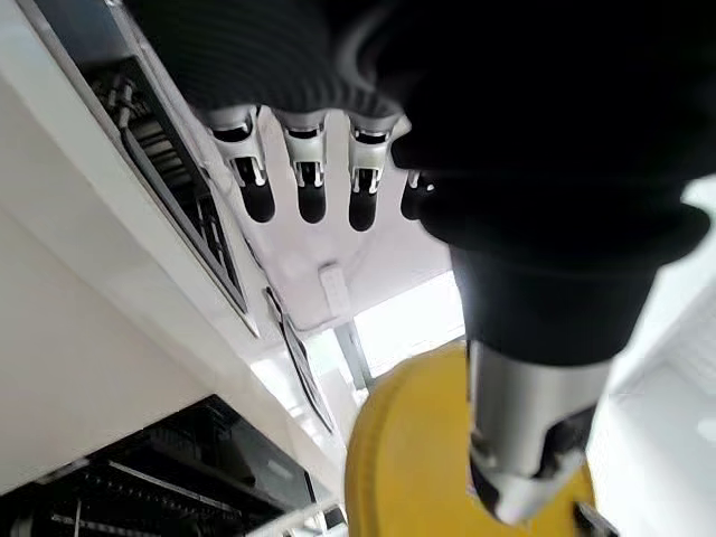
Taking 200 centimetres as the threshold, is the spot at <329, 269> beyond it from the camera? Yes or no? No.
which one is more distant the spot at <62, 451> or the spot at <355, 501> The spot at <62, 451>.
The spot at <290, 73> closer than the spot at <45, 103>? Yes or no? Yes.
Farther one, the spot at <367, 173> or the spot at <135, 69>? The spot at <135, 69>.
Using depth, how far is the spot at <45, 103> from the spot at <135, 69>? About 41.9 centimetres.
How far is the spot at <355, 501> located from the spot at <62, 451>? About 31.1 centimetres.
